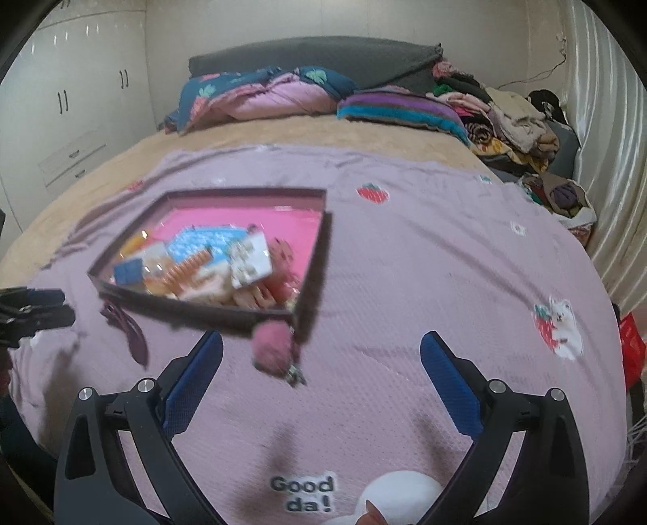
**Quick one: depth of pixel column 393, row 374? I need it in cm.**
It's roughly 18.1cm from the lens.

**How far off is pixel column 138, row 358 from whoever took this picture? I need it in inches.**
About 6.9in from the camera.

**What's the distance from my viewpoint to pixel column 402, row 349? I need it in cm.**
It's 19.8cm away.

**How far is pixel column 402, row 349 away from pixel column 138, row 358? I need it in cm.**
About 24.5cm apart.

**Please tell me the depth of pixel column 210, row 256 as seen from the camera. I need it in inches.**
Roughly 9.0in from the viewpoint.

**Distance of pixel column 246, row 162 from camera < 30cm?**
No.

